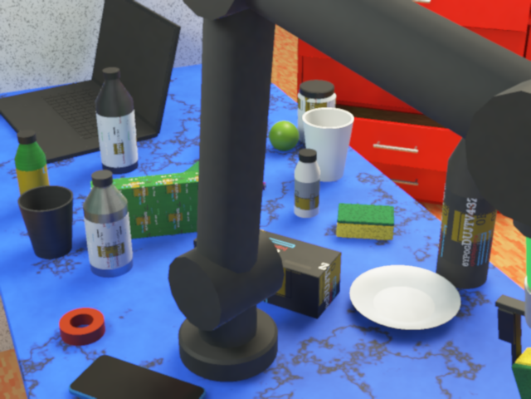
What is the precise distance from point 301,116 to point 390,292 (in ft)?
1.731

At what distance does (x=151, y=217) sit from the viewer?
1343 mm

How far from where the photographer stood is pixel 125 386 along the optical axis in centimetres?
103.6

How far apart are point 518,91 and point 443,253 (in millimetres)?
679

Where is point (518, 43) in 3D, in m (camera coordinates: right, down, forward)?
(0.752, -0.463, 2.500)

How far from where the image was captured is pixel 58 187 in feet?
4.327

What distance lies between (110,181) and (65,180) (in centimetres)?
35.6

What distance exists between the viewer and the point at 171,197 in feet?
4.375

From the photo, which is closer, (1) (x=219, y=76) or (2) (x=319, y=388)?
(1) (x=219, y=76)

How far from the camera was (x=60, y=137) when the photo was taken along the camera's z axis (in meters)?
1.674

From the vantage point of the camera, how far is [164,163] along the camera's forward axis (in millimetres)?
1598

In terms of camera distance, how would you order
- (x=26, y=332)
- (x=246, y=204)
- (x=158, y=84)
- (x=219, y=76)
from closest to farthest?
(x=219, y=76)
(x=246, y=204)
(x=26, y=332)
(x=158, y=84)

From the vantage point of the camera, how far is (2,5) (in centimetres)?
183.4

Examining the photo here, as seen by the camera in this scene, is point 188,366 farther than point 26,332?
No

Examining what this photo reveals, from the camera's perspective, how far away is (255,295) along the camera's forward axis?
1026mm

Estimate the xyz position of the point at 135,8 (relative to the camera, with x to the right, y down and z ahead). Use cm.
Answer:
(-27.3, -40.1, 176.8)

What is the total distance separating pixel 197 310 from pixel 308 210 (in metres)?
0.429
